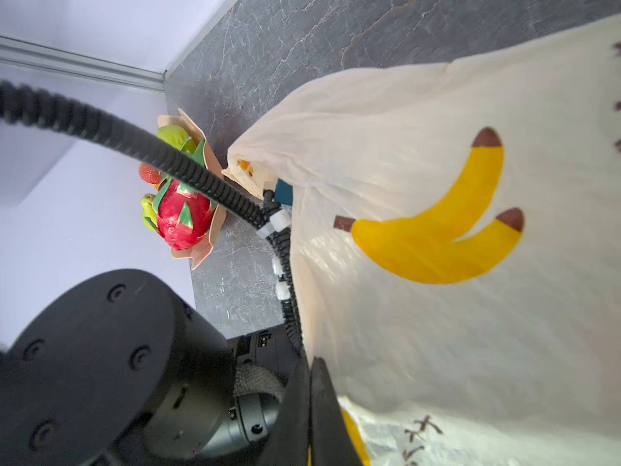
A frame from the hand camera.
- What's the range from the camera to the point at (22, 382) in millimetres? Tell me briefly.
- That's 85mm.
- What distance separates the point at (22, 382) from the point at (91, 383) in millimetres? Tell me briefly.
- Around 25mm.
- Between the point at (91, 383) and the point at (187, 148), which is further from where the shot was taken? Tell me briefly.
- I think the point at (187, 148).
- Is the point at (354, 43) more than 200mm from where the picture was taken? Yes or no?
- Yes
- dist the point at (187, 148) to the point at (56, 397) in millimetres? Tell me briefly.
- About 396mm.
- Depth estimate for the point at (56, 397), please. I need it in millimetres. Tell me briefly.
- Depth: 81mm.
